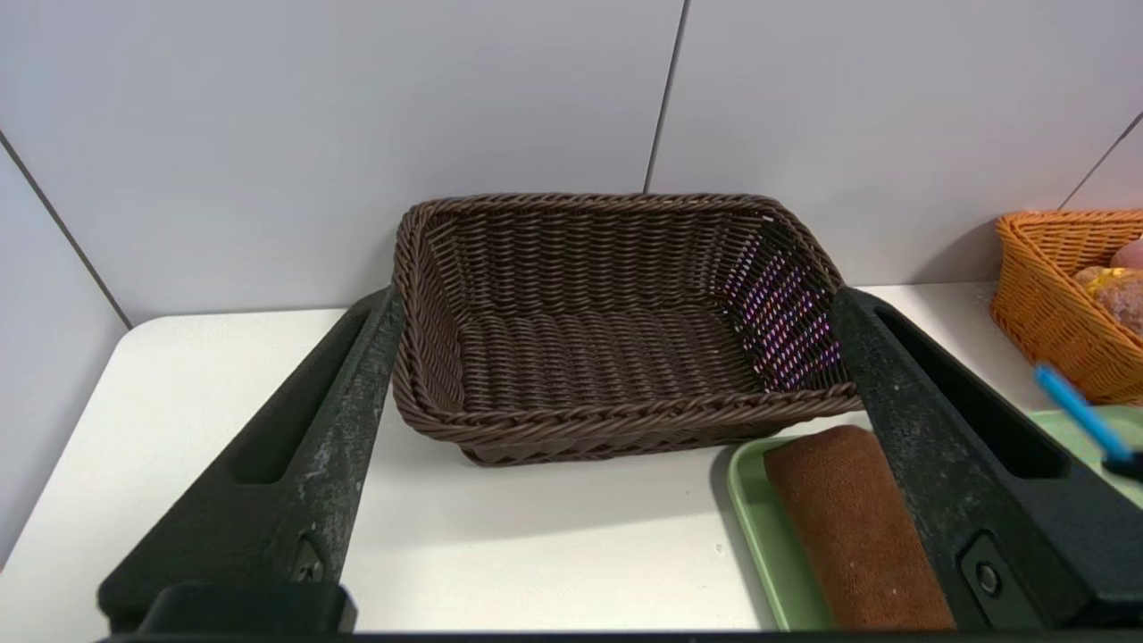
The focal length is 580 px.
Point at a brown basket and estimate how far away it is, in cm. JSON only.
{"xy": [617, 331], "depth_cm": 47.4}
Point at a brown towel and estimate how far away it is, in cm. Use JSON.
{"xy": [827, 471], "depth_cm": 34.5}
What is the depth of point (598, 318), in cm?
48.1
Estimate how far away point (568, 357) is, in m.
0.448
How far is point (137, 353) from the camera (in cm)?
43.0
